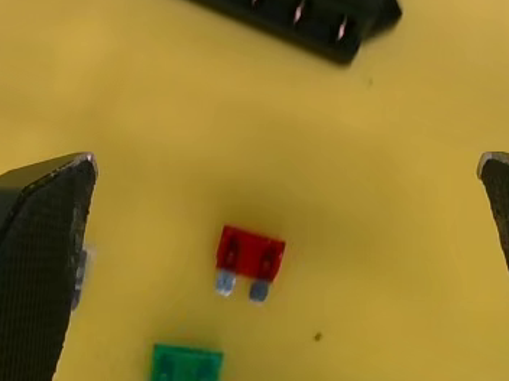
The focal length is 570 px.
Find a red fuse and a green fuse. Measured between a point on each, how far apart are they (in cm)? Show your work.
Red fuse: at (246, 254), depth ≈ 15.3 cm
Green fuse: at (185, 373), depth ≈ 14.0 cm
Difference across the image ≈ 3.1 cm
Depth difference = 15.3 - 14.0 = 1.3 cm
Distance = √(difference across the image² + depth difference²) = √(3.1² + 1.3²) = 3.4 cm
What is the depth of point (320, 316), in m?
0.154
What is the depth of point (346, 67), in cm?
19.0
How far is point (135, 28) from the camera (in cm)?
18.4
